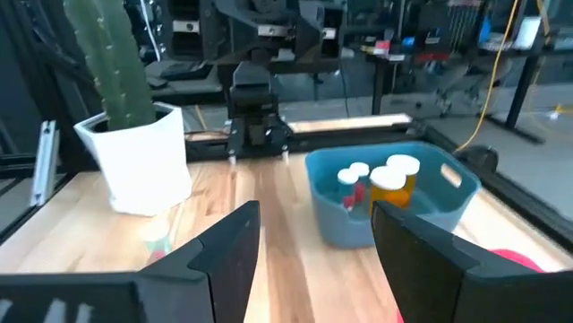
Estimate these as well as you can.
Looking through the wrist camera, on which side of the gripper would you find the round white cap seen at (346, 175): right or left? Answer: right
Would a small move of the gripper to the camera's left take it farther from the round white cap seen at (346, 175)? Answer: yes
